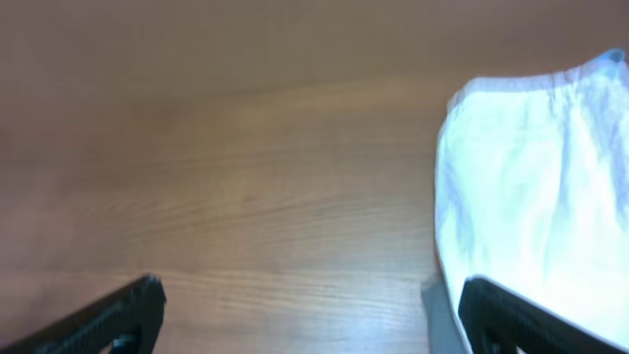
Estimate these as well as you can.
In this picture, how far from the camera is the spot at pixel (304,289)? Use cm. The depth of the spot at pixel (304,289) is 43.7 centimetres.
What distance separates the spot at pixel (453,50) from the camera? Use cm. The spot at pixel (453,50) is at a depth of 55.3 centimetres.
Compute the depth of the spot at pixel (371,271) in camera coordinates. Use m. From the lens, the spot at pixel (371,271) is about 0.430 metres away.
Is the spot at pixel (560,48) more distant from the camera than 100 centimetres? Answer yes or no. no
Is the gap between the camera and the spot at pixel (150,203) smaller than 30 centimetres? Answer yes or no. no
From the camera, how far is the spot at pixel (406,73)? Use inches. The camera is separated from the spot at pixel (406,73) by 23.7 inches.
